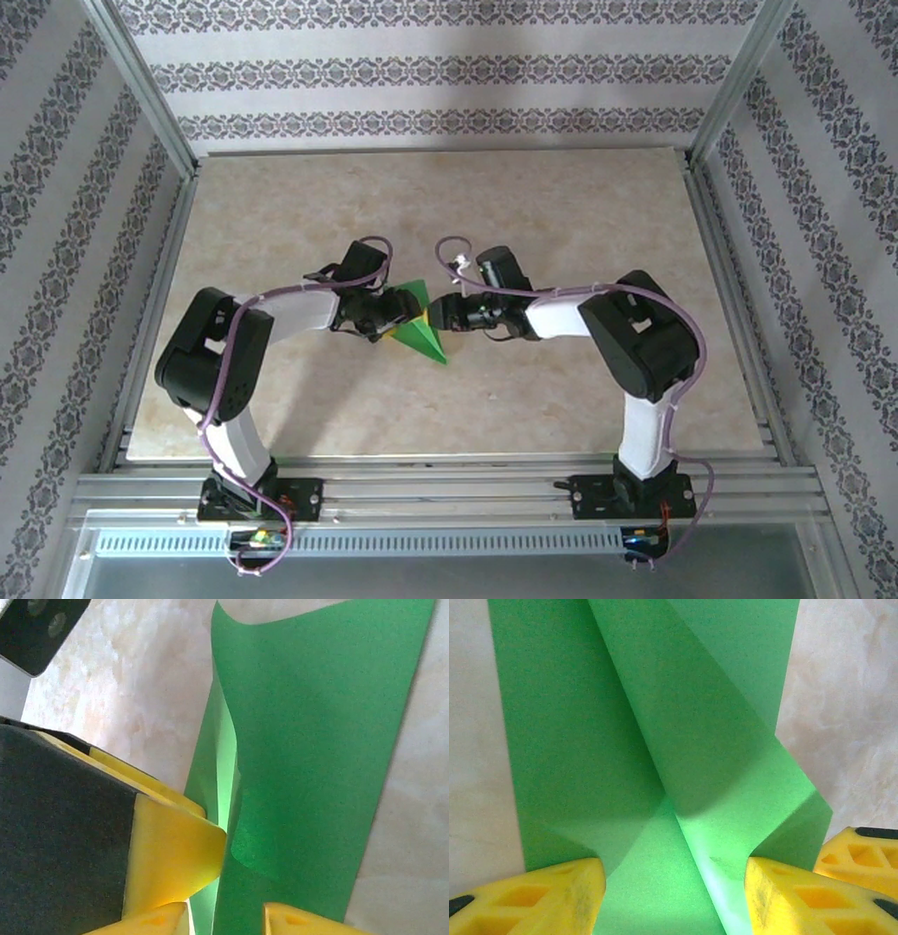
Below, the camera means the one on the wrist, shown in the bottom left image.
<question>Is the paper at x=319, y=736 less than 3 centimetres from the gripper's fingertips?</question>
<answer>no</answer>
